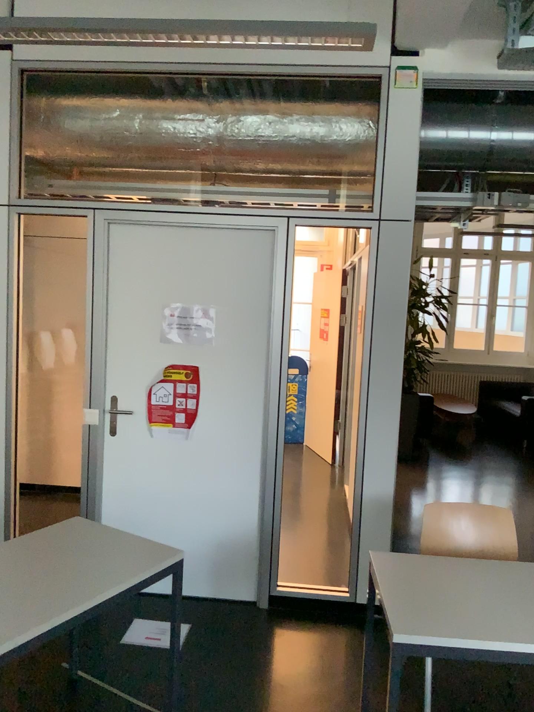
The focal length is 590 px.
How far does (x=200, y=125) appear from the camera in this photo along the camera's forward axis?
3.41 m

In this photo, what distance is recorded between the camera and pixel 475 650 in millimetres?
1709

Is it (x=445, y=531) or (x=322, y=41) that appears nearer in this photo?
(x=322, y=41)

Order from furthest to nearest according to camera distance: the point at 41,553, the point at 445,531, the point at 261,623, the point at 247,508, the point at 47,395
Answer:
the point at 47,395
the point at 247,508
the point at 261,623
the point at 445,531
the point at 41,553

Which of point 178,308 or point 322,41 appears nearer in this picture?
point 322,41

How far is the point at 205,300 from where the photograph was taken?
3.24 m

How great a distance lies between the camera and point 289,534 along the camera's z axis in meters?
4.34

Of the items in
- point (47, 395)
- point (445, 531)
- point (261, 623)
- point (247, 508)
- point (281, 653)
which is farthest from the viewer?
point (47, 395)

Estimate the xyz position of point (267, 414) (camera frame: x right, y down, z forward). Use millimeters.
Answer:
(6, 357, 3195)

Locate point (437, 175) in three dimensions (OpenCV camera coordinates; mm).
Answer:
(1119, -1134, 3879)

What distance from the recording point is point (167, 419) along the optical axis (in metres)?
3.31

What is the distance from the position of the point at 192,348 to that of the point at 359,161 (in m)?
1.45

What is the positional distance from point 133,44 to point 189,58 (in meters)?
0.25

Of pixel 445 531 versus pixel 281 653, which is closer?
pixel 445 531

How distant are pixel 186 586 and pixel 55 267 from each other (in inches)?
111

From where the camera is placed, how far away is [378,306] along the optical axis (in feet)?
10.1

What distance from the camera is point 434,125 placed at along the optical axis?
3312mm

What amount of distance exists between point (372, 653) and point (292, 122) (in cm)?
269

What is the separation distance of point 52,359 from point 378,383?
298cm

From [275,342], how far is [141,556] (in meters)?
1.35

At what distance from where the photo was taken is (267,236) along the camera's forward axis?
125 inches

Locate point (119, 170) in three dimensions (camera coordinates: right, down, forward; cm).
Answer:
(-89, -109, 361)

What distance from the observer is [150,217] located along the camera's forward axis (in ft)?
10.5
